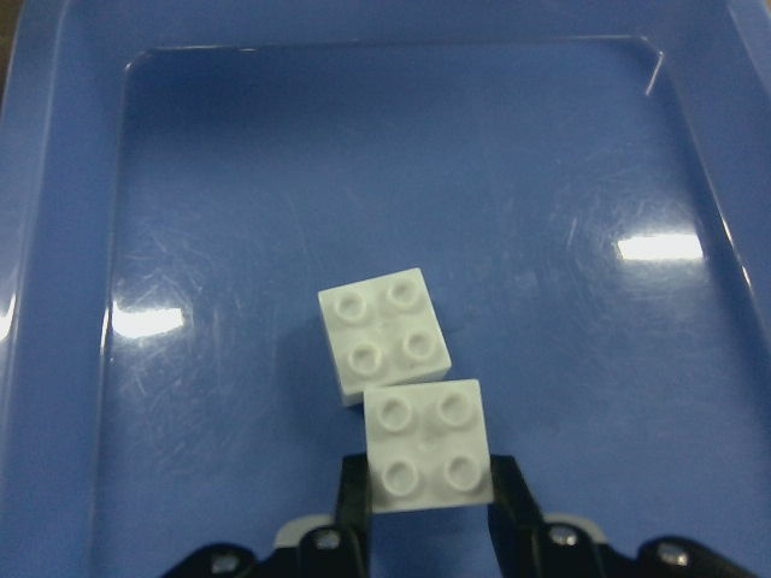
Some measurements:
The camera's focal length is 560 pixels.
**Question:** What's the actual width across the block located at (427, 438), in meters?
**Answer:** 0.031 meters

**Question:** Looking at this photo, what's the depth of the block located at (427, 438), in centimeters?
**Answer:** 14.5 centimeters

